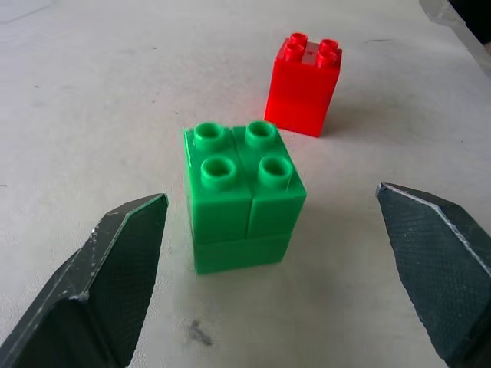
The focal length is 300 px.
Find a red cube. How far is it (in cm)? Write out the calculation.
Pixel: (308, 67)
Edges: (291, 130), (312, 43)
Apparent size = √((312 − 291)² + (130 − 43)²) = 89 px
Physical size ≈ 4.6 cm
Depth = focal length × physical size ÷ apparent size = 300 × 4.6 ÷ 89 = 15.5 cm
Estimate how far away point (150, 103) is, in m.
0.169
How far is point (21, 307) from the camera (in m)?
0.088
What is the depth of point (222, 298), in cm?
9.6
